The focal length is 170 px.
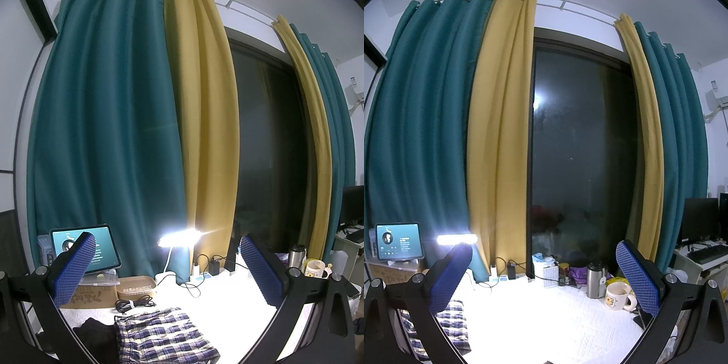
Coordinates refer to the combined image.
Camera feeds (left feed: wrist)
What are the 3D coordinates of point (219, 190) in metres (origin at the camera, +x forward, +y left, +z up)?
(0.698, -0.154, -0.034)

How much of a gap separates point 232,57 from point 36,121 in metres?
1.069

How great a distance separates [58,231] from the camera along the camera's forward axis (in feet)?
1.531

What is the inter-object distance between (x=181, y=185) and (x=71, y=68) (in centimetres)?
66.5

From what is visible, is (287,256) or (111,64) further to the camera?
(287,256)

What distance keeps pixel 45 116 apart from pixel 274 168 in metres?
1.165

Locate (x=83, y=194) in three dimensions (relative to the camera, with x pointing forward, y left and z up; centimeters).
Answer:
(59.3, 38.5, -4.8)

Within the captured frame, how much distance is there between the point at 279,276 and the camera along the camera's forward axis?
0.064 m

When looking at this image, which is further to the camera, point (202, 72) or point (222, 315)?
point (202, 72)

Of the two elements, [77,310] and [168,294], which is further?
[168,294]

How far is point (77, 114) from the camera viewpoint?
1.765 ft

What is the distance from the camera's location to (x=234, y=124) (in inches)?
25.58

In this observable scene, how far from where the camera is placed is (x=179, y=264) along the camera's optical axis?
657mm

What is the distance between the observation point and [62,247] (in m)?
0.442

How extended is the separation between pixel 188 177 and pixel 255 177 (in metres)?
0.464

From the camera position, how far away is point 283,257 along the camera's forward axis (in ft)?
2.431

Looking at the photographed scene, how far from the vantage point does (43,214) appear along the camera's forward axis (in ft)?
1.636
